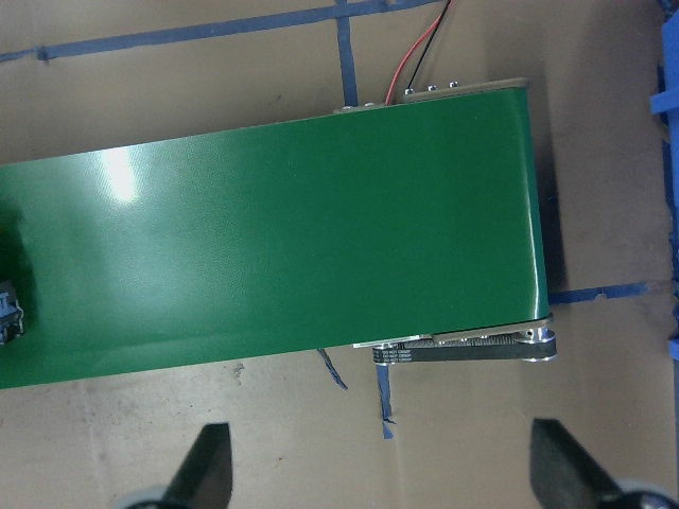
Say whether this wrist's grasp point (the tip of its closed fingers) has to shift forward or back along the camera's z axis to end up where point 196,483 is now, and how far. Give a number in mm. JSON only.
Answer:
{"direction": "back", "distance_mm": 47}

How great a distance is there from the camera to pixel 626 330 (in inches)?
15.44

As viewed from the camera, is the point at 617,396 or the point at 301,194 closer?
the point at 301,194

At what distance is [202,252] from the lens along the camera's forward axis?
0.325 m

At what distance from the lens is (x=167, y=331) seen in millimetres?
330

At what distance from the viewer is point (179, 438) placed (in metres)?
0.414

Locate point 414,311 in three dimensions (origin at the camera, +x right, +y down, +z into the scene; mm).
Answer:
(47, 37, 323)

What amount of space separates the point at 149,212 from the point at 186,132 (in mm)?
93

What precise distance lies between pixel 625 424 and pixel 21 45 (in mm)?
569

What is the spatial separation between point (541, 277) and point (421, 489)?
213 millimetres

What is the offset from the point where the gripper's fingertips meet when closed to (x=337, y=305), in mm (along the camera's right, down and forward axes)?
(-14, -24, 165)

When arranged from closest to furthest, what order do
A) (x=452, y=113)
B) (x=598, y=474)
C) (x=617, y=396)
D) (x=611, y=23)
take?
(x=598, y=474)
(x=452, y=113)
(x=611, y=23)
(x=617, y=396)

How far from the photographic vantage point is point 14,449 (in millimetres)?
419

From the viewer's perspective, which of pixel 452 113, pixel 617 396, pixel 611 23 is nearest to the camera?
pixel 452 113

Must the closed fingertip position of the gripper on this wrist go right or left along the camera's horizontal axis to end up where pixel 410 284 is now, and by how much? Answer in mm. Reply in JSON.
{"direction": "right", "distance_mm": 33}

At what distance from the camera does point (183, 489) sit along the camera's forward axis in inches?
4.35

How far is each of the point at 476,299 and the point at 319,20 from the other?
238mm

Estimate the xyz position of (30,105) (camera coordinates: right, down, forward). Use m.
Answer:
(-0.245, -0.118, 0.387)

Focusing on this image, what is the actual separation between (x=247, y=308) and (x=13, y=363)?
0.168 m

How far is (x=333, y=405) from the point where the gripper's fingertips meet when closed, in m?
0.256

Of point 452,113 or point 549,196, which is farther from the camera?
point 549,196

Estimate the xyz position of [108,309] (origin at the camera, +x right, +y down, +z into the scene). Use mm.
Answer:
(-156, 37, 330)

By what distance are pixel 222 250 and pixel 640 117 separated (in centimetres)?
32.6

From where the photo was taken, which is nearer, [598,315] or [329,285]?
[329,285]

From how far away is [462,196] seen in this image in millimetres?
316

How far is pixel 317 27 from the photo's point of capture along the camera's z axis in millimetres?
375

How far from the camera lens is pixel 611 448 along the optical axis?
40.3cm
